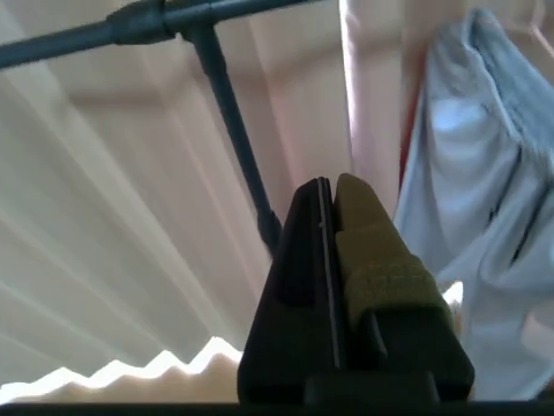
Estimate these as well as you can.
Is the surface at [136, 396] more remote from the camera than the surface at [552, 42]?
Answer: yes
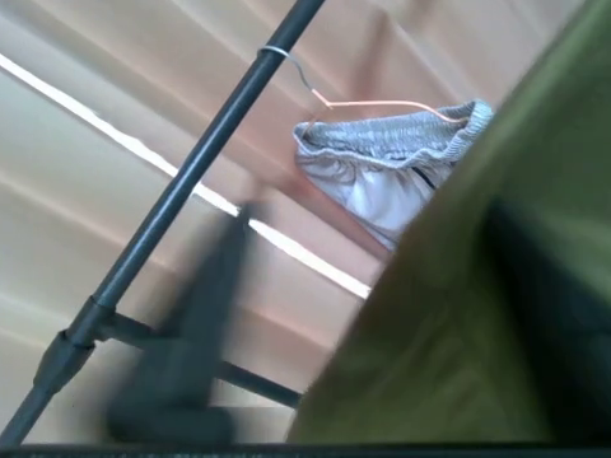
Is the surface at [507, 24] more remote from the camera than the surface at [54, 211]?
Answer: yes
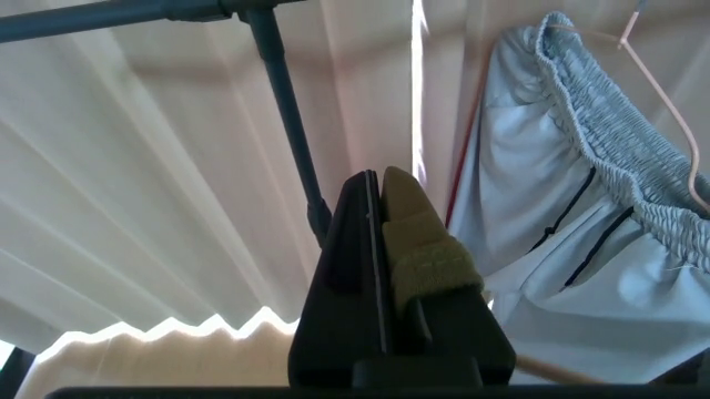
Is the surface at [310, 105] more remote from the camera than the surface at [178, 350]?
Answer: no
